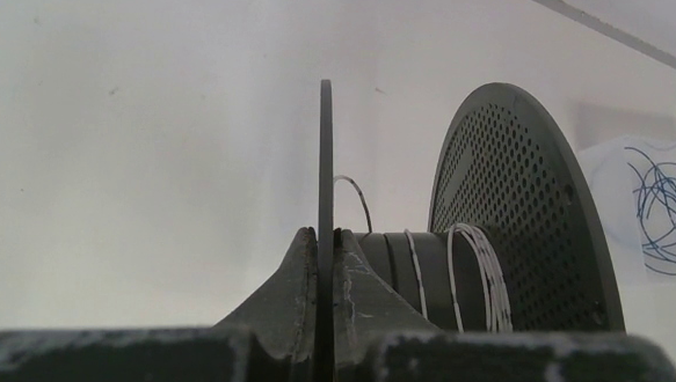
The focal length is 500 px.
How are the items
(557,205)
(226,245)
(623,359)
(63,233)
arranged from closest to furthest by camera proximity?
1. (623,359)
2. (557,205)
3. (63,233)
4. (226,245)

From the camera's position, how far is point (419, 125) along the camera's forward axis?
462mm

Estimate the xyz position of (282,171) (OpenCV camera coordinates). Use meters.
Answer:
(-0.045, -0.015, 0.400)

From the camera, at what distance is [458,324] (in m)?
0.16

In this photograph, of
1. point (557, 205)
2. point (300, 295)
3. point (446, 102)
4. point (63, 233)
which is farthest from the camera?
point (446, 102)

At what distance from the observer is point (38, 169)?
332 mm

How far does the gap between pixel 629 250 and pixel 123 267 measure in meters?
0.45

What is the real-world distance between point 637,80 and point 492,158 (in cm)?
53.9

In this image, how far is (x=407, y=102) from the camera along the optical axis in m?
0.46

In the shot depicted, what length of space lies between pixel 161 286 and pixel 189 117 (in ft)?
0.42

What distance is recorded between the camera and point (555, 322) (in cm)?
13.3

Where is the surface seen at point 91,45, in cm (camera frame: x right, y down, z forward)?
(-18.2, -10.7, 36.1)

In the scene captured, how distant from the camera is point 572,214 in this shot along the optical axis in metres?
0.13

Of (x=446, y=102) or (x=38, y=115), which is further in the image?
(x=446, y=102)

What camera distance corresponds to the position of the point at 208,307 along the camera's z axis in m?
0.36

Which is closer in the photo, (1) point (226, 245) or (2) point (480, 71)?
(1) point (226, 245)

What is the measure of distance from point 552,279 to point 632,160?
0.49 m

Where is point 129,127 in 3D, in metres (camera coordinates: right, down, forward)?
(-0.153, -0.046, 0.361)

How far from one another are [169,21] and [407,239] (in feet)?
0.99

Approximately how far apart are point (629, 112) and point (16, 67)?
0.61 meters

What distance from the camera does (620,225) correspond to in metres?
0.48

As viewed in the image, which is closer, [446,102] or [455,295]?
[455,295]

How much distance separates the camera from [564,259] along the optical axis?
0.429 feet
